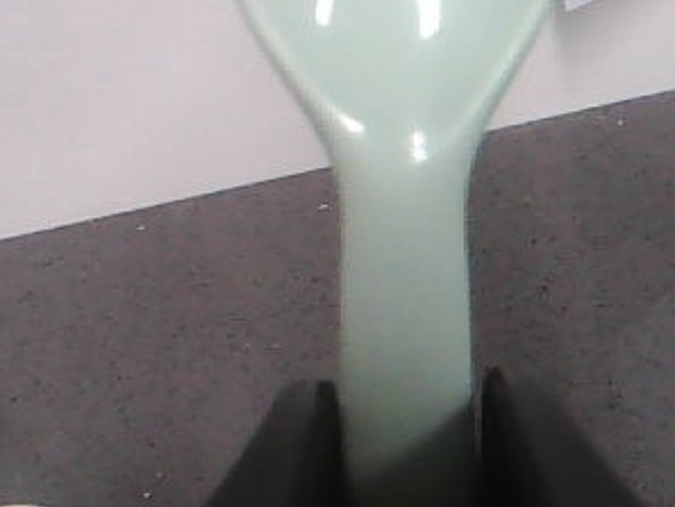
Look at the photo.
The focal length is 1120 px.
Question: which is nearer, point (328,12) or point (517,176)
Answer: point (328,12)

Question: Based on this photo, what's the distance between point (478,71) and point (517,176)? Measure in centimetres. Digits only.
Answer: 53.6

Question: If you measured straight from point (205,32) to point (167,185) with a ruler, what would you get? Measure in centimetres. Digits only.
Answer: 11.2

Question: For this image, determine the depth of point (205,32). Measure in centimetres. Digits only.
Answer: 63.4

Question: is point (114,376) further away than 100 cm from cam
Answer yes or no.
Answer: No.

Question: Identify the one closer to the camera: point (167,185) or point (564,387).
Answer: point (564,387)

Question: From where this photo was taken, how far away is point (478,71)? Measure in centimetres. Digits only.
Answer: 12.0

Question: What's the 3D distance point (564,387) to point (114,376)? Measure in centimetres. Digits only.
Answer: 23.5

